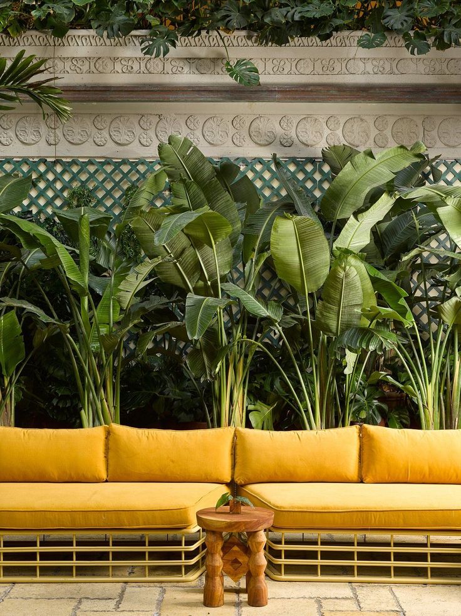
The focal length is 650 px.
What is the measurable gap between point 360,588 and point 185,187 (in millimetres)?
2489

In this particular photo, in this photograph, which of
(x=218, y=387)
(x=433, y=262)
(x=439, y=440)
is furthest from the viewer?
(x=433, y=262)

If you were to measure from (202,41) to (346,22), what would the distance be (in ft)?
3.72

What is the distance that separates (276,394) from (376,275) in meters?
1.17

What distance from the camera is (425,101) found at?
514cm

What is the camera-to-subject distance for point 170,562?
2.89 m

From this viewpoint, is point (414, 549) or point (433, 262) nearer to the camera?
point (414, 549)

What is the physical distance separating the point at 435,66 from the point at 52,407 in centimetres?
394

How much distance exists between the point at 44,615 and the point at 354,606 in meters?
1.25

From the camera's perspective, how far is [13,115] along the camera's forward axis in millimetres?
5141

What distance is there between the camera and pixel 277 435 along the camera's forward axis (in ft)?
11.6

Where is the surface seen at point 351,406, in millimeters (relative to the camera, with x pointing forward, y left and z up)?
(4434, -833, -678)

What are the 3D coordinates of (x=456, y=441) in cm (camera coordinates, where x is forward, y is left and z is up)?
(344, -121, -71)

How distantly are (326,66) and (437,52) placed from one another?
2.90 ft

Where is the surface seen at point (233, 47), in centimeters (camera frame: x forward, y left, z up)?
(512, -3, 206)

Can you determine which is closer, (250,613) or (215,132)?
(250,613)

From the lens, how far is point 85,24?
515 centimetres

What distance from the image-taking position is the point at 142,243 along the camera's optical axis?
158 inches

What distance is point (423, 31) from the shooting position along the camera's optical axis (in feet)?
16.5

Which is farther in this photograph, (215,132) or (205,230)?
(215,132)

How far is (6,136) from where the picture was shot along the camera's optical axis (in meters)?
5.14

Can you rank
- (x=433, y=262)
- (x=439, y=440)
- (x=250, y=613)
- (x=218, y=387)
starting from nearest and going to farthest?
(x=250, y=613)
(x=439, y=440)
(x=218, y=387)
(x=433, y=262)

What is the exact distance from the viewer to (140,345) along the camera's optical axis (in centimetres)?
390
